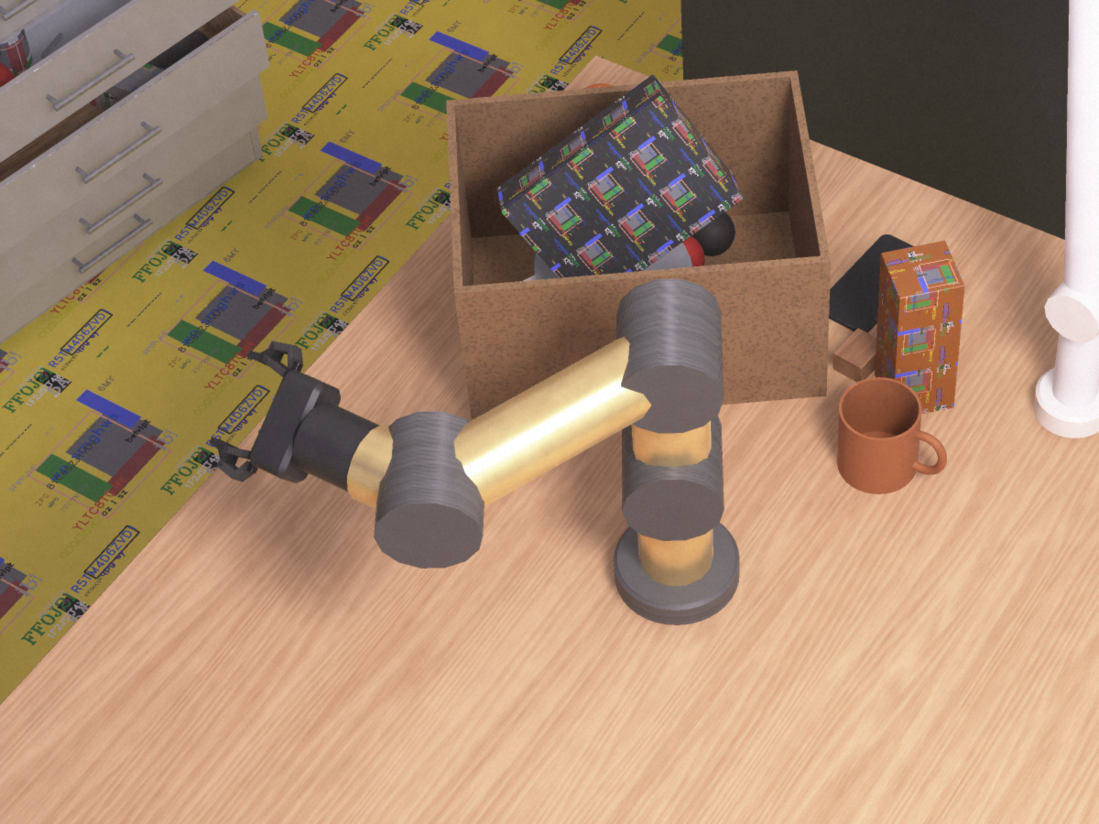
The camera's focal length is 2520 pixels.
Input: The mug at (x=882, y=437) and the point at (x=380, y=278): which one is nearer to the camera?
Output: mug at (x=882, y=437)
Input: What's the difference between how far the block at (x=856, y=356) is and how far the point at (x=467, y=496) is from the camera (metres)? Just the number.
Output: 0.51
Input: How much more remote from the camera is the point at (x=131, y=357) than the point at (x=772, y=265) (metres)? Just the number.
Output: 1.51
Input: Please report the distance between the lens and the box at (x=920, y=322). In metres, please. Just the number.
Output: 2.69
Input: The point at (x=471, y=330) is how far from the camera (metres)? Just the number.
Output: 2.72
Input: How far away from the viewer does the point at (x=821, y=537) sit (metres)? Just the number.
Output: 2.71
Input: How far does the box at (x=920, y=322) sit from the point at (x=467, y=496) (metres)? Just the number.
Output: 0.62
